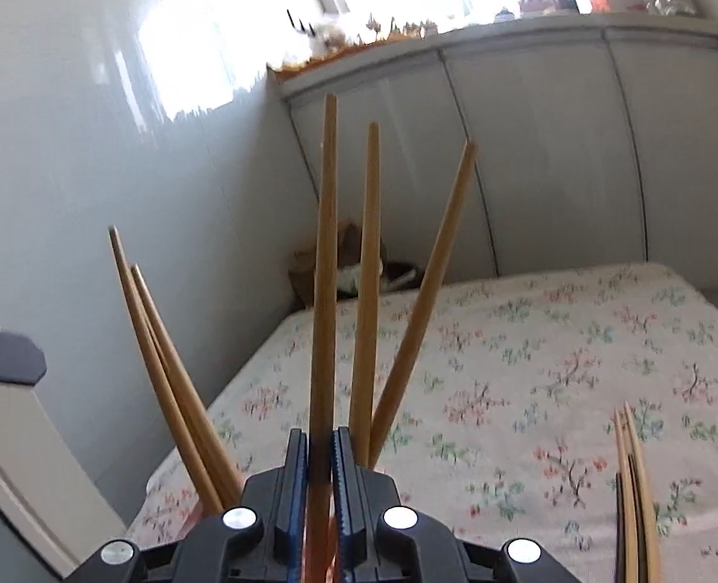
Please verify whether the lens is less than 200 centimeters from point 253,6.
Yes
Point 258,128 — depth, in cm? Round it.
80 centimeters.
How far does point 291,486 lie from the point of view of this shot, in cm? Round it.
Estimated at 9 centimeters.
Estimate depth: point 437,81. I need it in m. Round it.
Roughly 0.81 meters.
